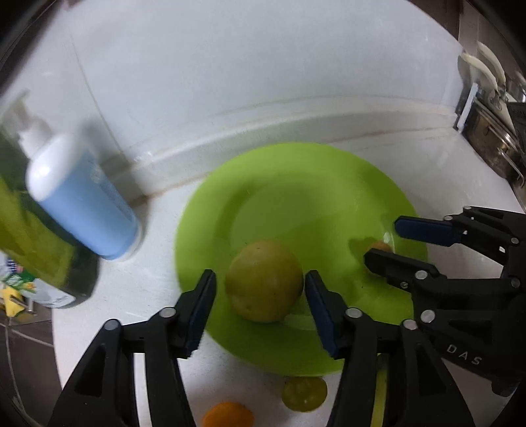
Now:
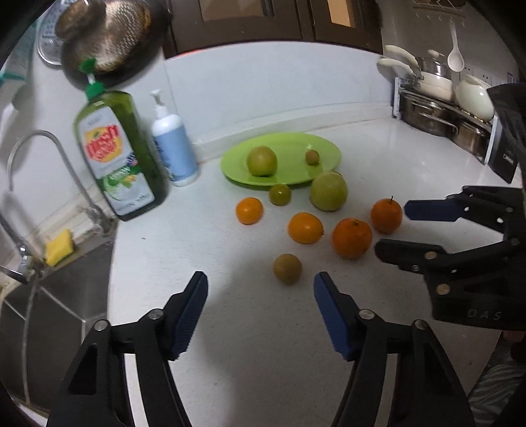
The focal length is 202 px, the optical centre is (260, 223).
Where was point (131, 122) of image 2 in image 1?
out of view
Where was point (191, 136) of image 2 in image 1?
[127, 149]
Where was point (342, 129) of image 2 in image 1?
[406, 144]
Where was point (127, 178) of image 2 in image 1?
[25, 285]
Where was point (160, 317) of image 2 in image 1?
on the gripper
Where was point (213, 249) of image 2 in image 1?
out of view
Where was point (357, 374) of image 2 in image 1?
on the gripper
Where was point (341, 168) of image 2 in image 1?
hidden
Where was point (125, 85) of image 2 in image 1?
out of view
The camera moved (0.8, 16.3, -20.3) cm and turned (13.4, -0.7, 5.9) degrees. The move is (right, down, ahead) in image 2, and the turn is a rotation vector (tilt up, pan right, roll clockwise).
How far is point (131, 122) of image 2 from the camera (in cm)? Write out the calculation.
Match in image 1: out of view, so can't triangulate
Depth ~ 22.9 cm
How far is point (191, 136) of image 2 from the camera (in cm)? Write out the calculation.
Match in image 1: (127, 149)
Lens distortion: too large to triangulate
Depth ~ 38.9 cm
